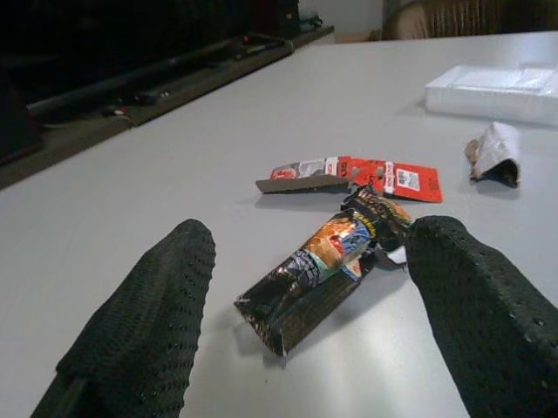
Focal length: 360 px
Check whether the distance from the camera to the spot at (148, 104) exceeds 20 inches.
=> yes
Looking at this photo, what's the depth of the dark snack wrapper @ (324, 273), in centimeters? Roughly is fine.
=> 19
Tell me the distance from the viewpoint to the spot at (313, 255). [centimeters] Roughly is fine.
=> 19
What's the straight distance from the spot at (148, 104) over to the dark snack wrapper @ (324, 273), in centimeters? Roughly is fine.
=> 99
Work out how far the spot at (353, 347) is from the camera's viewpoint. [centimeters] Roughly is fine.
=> 18
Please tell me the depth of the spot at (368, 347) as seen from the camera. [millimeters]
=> 180
